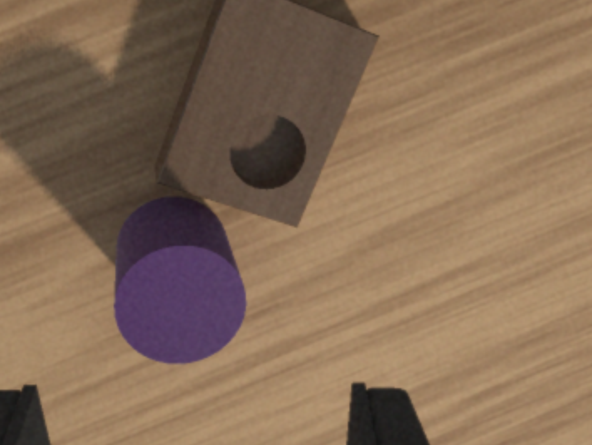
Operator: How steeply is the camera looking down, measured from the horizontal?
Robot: 65 deg.
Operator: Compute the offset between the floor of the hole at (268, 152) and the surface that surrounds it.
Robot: 0.3 in.
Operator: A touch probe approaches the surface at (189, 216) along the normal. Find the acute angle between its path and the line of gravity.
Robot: 90 deg.
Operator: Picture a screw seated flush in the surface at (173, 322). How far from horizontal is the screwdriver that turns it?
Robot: 90 deg.
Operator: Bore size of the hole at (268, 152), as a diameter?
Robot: 0.9 in.
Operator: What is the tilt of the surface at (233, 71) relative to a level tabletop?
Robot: 0 deg.
